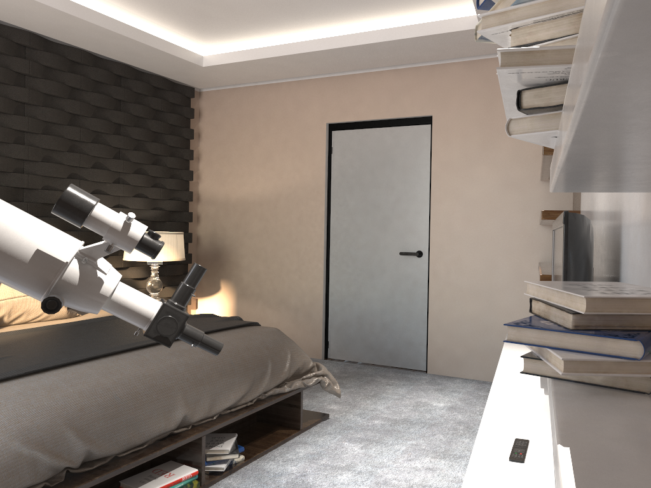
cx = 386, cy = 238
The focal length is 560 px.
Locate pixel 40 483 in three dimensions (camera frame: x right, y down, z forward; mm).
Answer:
(-1131, 798, 1823)

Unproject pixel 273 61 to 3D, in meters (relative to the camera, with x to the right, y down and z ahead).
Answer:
(-0.92, -1.43, 4.53)

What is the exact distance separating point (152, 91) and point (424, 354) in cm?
330

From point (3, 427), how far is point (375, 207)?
335 cm

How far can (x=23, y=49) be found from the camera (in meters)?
3.92

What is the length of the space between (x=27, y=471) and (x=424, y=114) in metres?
3.59

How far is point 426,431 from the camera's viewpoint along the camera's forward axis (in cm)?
321

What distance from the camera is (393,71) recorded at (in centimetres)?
466

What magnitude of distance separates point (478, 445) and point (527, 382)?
0.94 metres

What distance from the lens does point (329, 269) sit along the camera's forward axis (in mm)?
4989

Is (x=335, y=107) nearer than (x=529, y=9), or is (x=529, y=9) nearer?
(x=529, y=9)

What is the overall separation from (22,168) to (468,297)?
11.1 ft

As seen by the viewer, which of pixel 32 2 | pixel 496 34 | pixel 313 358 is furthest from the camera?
pixel 313 358

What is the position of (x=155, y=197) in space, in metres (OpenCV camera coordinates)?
(-2.06, -0.36, 4.98)

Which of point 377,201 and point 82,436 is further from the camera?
point 377,201

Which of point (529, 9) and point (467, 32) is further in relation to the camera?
point (467, 32)

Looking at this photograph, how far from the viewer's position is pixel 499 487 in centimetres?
165

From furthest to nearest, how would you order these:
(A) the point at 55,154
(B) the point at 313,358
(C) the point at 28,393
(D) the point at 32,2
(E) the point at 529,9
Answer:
(B) the point at 313,358 → (A) the point at 55,154 → (D) the point at 32,2 → (C) the point at 28,393 → (E) the point at 529,9

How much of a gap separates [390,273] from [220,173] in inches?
80.0

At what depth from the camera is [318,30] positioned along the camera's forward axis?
4298mm

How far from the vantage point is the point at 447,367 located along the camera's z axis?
4.46 metres

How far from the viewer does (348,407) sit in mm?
3609

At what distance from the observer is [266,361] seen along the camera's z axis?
9.57ft
